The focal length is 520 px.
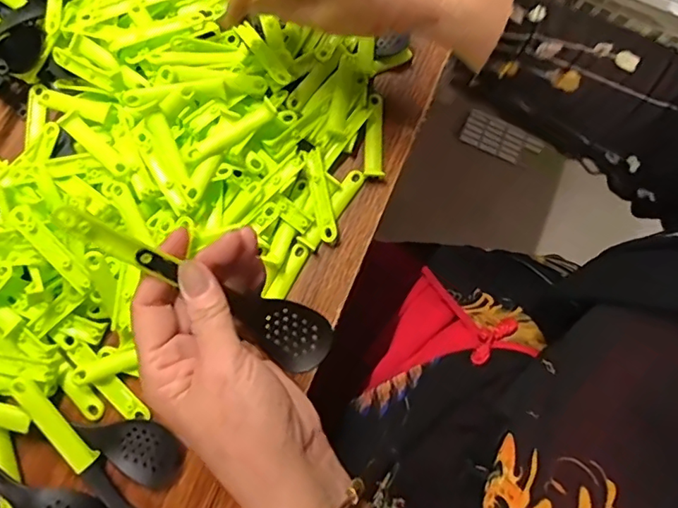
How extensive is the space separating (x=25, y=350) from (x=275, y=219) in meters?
0.201

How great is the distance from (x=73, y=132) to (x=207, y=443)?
26.6cm

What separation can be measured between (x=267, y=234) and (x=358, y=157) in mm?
98

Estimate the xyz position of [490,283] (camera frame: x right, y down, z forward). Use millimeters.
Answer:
(142, 25, 504)

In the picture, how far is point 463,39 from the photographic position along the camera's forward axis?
1.120 feet

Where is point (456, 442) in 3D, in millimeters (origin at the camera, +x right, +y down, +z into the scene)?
(83, 132, 397)

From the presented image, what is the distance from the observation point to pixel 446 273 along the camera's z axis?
1.739ft

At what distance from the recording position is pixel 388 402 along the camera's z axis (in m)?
0.461

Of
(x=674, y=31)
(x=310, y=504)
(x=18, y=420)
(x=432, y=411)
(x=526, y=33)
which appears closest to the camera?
(x=310, y=504)

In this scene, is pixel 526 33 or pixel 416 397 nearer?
pixel 526 33

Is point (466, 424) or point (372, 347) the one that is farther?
point (372, 347)

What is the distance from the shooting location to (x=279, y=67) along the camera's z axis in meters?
0.399

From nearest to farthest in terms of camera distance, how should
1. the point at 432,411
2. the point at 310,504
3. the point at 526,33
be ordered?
the point at 310,504 → the point at 526,33 → the point at 432,411

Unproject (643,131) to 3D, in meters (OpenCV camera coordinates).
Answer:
(0.207, -0.085, 0.358)

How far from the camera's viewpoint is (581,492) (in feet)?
0.870

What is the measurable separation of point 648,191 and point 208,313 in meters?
0.317

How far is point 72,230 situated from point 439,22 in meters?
0.254

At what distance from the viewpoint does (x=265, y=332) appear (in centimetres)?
33.4

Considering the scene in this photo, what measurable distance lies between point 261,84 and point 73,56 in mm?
153

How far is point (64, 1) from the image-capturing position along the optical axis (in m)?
0.396

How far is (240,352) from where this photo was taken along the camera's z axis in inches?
10.92

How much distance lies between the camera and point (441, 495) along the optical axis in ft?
1.271
